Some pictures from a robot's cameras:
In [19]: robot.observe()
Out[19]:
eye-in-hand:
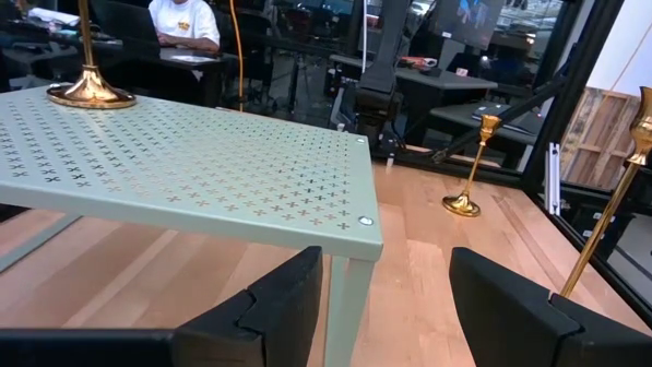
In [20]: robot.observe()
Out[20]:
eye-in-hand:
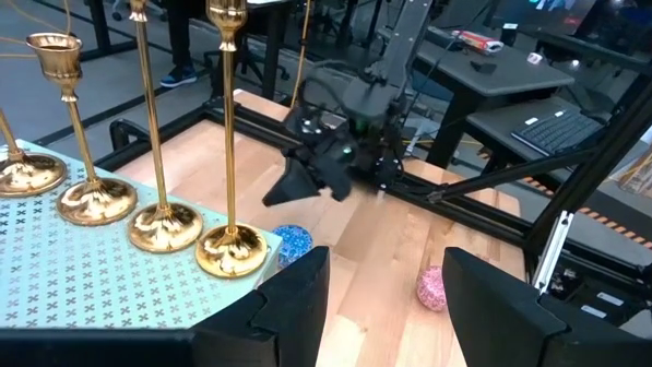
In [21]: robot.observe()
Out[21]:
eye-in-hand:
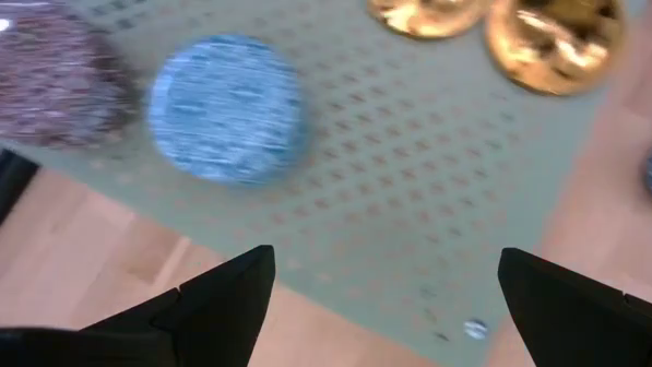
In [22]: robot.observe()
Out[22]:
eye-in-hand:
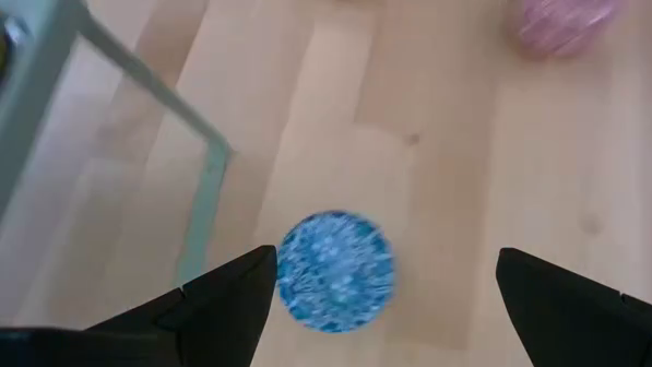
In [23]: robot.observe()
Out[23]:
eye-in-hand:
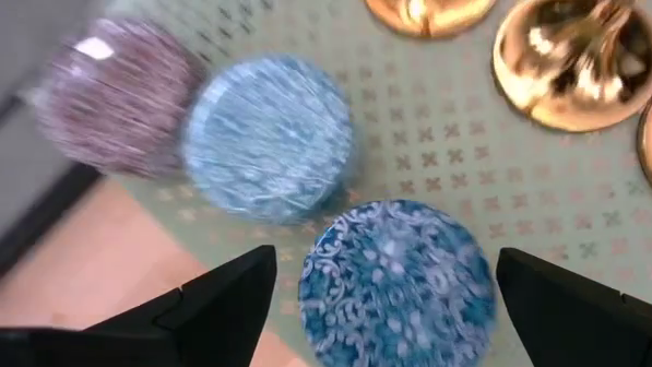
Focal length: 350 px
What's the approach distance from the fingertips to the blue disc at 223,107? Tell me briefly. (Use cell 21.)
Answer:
4.8 cm or so.
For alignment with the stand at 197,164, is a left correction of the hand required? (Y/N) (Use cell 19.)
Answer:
Y
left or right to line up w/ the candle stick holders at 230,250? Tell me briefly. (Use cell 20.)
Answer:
Left for the candle stick holders at 230,250.
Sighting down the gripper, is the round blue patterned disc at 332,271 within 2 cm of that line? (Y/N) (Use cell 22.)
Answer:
N
